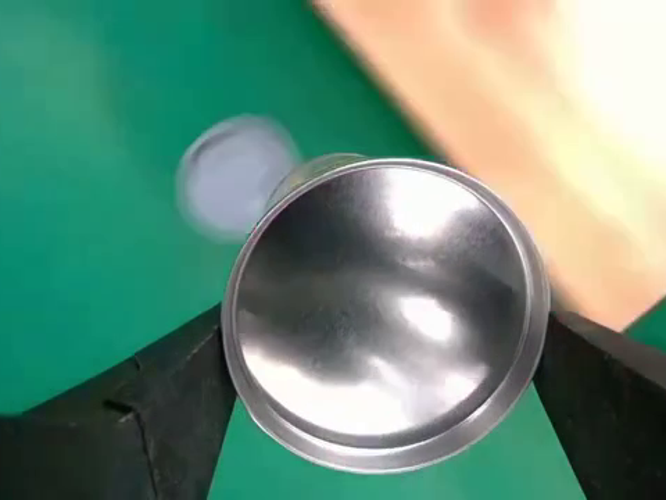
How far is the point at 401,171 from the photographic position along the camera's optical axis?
0.300ft

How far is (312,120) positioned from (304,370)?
25.2cm

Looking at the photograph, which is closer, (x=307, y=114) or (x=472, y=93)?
(x=472, y=93)

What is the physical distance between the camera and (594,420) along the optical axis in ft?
0.256

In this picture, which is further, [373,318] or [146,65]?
[146,65]

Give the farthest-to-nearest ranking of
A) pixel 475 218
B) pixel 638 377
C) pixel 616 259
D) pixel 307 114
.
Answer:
pixel 307 114
pixel 616 259
pixel 475 218
pixel 638 377

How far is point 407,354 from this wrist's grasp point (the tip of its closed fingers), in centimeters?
1.2

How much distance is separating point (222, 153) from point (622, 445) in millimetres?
300

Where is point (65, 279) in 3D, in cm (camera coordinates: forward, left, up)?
(33.0, 19.0, -2.1)

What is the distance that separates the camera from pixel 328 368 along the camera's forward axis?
3.79 inches

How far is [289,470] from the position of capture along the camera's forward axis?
0.301 meters

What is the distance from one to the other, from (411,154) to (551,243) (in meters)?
0.110

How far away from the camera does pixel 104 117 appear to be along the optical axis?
33.8 centimetres

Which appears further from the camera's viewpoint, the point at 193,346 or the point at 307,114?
the point at 307,114

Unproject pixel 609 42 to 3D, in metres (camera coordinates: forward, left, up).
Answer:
(0.253, -0.163, 0.122)

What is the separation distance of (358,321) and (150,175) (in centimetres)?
27.9

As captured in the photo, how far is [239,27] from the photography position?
33.1 cm

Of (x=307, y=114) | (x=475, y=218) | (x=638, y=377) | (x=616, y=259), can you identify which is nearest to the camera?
(x=638, y=377)

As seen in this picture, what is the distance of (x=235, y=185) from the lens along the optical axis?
1.053ft

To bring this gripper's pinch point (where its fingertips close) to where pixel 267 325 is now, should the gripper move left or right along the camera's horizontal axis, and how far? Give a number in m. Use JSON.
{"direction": "left", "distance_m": 0.030}

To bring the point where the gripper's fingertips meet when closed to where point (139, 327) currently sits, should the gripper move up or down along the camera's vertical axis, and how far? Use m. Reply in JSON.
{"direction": "down", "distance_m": 0.036}

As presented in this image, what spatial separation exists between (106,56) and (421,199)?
33.9cm

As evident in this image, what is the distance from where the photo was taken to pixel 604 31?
25.4cm

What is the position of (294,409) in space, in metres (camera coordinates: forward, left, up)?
(0.095, 0.008, -0.033)

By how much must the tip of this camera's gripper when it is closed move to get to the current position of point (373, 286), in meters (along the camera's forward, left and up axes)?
(-0.014, 0.008, 0.010)

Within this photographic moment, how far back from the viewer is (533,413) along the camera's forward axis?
286 millimetres
